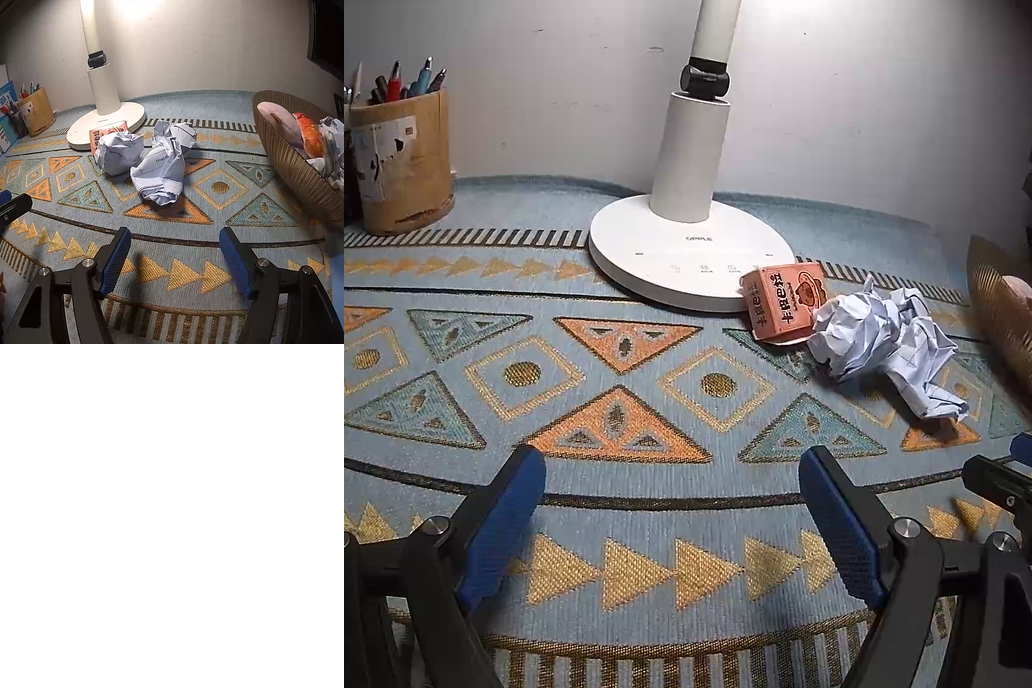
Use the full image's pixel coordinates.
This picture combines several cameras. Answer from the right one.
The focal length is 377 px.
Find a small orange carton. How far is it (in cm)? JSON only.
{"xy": [786, 304], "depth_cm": 21.2}
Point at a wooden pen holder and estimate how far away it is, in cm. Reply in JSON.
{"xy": [404, 160], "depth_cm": 21.9}
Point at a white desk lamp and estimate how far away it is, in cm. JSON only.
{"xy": [691, 246], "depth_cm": 26.1}
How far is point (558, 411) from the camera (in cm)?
16.7
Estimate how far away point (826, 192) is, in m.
0.35
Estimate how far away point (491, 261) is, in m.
0.24
